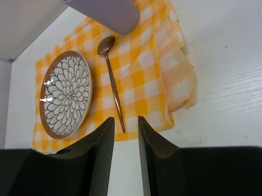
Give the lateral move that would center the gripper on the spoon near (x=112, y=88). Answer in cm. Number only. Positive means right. -3.0
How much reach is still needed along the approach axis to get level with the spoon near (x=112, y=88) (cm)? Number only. 13.5
